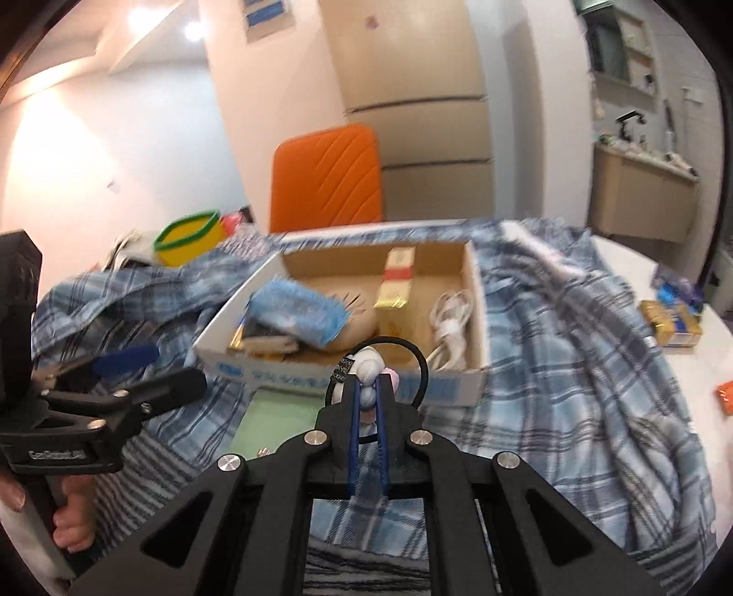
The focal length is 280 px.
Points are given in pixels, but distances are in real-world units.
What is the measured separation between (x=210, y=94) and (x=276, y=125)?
213.1 centimetres

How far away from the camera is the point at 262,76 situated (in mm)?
1135

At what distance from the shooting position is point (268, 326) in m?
0.228

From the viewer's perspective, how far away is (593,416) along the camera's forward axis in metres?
0.136

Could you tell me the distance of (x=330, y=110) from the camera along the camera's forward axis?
49.47 inches

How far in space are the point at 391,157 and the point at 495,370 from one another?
3.131 feet

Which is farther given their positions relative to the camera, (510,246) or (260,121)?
(260,121)

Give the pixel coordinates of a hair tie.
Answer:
[367,366]

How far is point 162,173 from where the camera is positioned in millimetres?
2028

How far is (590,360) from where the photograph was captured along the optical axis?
17.1 cm

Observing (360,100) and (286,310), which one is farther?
(360,100)

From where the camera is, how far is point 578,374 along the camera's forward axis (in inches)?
6.84

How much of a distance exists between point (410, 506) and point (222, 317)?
0.236m

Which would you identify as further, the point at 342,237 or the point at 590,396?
the point at 342,237

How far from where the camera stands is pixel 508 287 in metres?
0.260

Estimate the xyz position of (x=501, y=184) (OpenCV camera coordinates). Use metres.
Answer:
(0.762, -0.702, 1.345)

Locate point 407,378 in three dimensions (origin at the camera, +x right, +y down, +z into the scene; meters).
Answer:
(0.026, 0.042, 0.168)

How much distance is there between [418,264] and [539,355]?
0.560 feet
